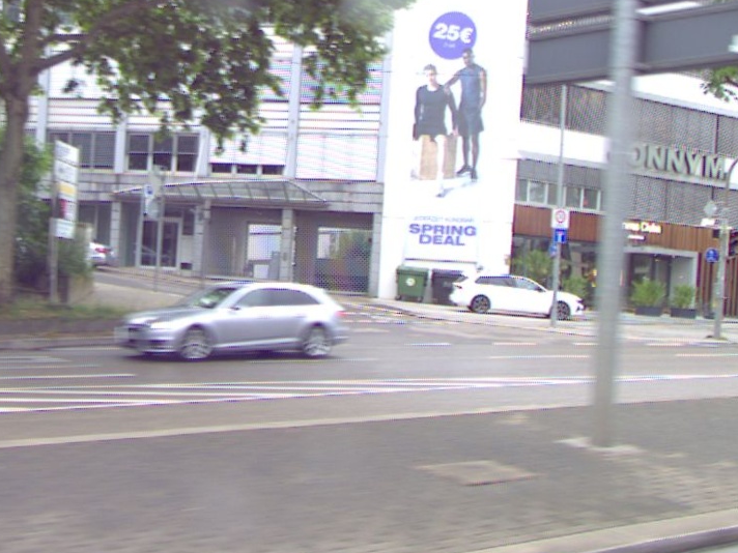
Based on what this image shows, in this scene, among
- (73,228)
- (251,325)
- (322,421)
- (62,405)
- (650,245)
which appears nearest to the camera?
(322,421)

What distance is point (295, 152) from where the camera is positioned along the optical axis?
45128 millimetres

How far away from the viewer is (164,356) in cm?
1734

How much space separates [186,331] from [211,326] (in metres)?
0.50

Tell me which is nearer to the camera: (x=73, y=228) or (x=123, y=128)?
(x=73, y=228)

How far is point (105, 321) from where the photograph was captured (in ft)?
71.9

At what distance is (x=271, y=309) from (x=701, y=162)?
124 feet

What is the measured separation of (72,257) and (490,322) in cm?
1245

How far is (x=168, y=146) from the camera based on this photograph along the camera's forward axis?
45.4 m

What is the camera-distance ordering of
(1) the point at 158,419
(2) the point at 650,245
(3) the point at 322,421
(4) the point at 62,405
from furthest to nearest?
(2) the point at 650,245 > (4) the point at 62,405 > (1) the point at 158,419 > (3) the point at 322,421

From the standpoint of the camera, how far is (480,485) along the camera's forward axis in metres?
7.04

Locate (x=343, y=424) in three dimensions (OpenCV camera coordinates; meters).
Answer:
(-0.24, 1.20, 8.78)

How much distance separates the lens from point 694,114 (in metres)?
52.5

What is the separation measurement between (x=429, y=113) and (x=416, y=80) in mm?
1492

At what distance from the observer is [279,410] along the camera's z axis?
415 inches

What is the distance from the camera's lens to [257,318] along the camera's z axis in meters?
19.3

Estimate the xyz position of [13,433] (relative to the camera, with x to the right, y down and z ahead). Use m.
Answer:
(-2.99, 1.29, 8.26)

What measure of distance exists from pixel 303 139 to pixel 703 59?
36.8 m

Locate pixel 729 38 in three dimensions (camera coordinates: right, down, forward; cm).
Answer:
(274, -180, 887)

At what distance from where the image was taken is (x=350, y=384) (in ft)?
45.1

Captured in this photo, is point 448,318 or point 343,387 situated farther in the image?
point 448,318

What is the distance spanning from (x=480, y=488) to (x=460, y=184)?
1506 inches

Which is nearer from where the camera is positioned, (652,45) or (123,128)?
(652,45)
